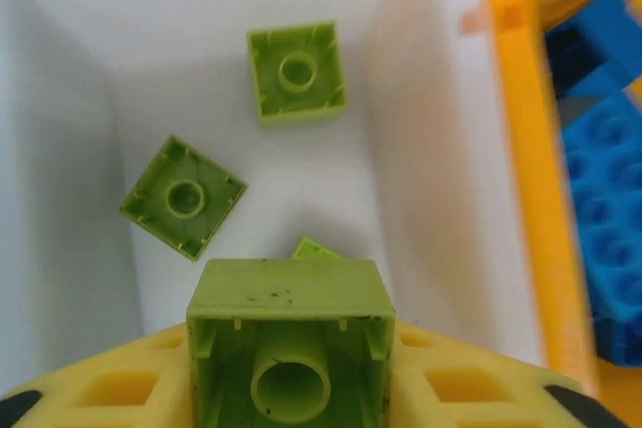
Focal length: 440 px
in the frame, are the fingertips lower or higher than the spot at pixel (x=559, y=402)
In the frame, the fingertips appear higher than the spot at pixel (x=559, y=402).
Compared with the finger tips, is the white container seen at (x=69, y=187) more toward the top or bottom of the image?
The white container seen at (x=69, y=187) is nearer the top of the image than the finger tips.
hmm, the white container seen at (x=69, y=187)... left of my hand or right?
Easy: left.
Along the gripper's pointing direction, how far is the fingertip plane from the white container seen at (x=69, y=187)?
That'd be 1.7 in.
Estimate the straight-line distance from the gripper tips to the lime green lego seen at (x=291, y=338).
About 0.8 in straight-line.
